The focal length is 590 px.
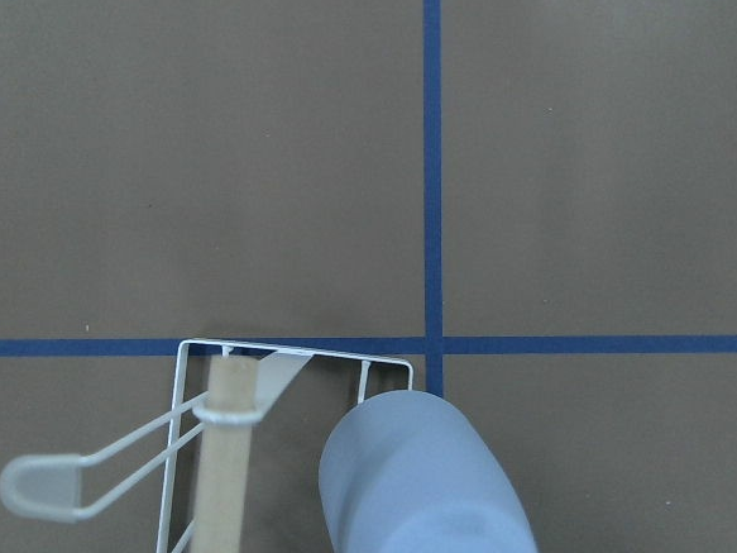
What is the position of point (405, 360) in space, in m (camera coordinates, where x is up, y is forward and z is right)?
(-0.048, 0.339, 0.021)

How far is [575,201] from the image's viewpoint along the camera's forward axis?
0.340 meters

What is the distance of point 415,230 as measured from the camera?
34.1cm

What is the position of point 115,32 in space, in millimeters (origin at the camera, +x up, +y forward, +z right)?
(144, 346, -150)

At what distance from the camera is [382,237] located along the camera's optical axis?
341mm

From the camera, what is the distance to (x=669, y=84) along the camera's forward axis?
34.1 centimetres

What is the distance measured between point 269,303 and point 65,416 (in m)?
0.138

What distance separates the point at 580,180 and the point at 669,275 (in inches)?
2.92

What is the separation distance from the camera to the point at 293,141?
34.3 cm

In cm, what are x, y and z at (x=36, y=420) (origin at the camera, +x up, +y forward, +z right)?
(-8.5, 34.1, -19.5)

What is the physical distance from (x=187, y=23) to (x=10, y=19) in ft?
0.352

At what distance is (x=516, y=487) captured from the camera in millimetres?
336

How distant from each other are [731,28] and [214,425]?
1.182ft

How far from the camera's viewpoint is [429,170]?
1.122 feet

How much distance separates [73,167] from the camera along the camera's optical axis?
1.131ft

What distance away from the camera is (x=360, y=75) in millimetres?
344

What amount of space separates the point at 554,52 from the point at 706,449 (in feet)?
0.801

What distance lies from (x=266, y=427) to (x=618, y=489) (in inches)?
8.08
